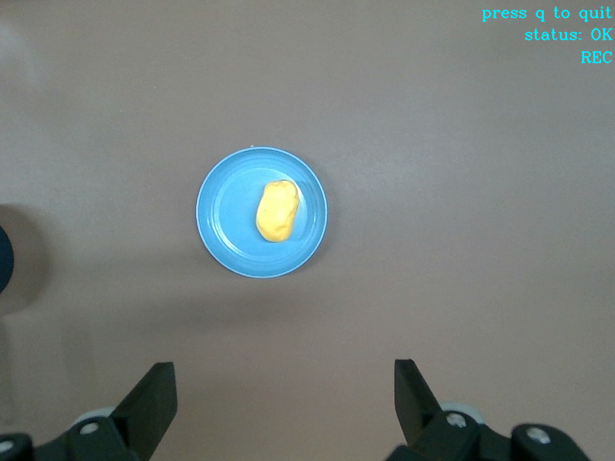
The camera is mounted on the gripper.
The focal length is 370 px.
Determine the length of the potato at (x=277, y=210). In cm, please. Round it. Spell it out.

nine centimetres

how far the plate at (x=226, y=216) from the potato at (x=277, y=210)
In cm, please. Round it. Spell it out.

nine centimetres

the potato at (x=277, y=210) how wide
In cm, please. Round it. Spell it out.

six centimetres

